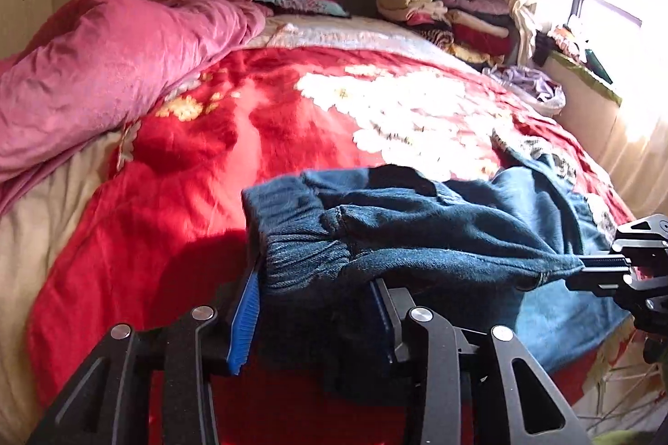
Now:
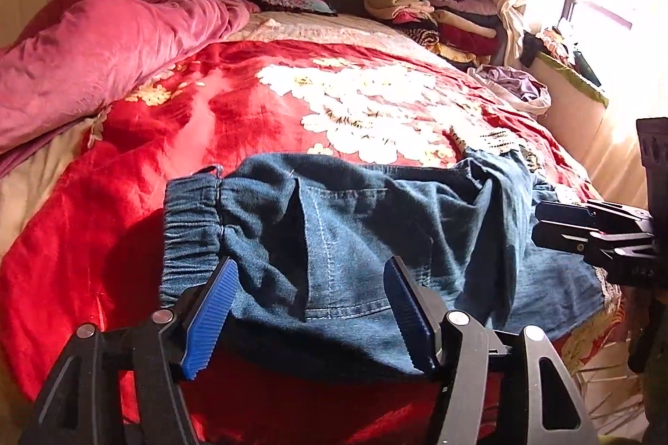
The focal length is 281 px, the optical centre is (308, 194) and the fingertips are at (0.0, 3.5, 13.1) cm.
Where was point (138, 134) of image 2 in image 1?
[177, 156]
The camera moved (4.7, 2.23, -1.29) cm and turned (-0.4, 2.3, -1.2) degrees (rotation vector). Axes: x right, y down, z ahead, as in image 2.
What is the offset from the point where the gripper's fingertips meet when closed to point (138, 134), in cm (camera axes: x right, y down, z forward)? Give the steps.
Same point in image 1: (177, 156)
Lens distortion: too large to triangulate
Estimated depth ≈ 26.1 cm
Right of the camera ≈ -18.5 cm
Down from the camera ≈ -6.5 cm
Offset = (right, down, depth) − fingertips = (-18.5, -6.5, 26.1) − (0.0, 3.5, 13.1) = (-18.5, -10.0, 13.0) cm
Between the fingers? no
